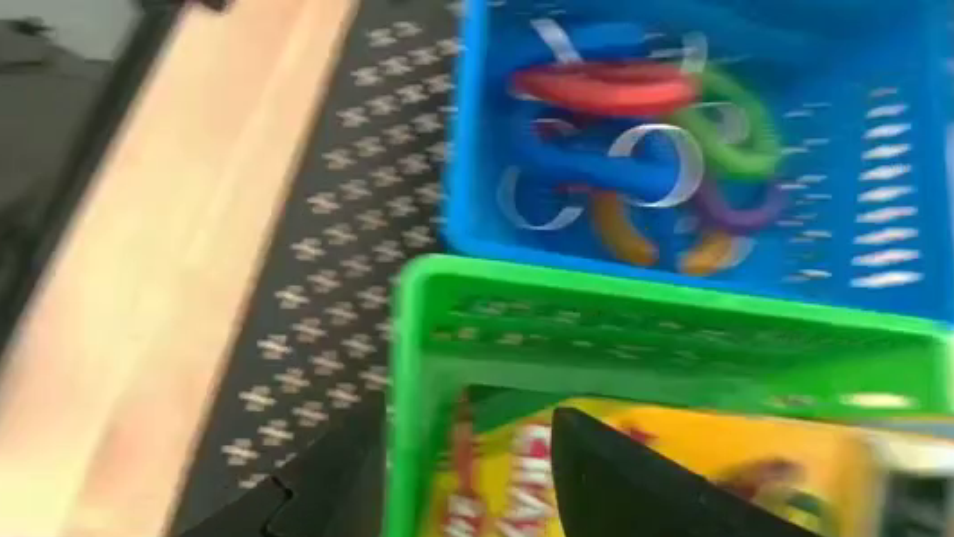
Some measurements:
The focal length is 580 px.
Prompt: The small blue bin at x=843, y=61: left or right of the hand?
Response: right

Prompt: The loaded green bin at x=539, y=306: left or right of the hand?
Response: right

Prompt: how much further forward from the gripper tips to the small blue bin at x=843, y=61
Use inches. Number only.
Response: 5.2

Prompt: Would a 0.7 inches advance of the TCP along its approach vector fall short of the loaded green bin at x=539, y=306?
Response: yes

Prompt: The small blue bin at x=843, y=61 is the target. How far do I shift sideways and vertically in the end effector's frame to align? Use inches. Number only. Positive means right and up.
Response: 5.5, 2.8

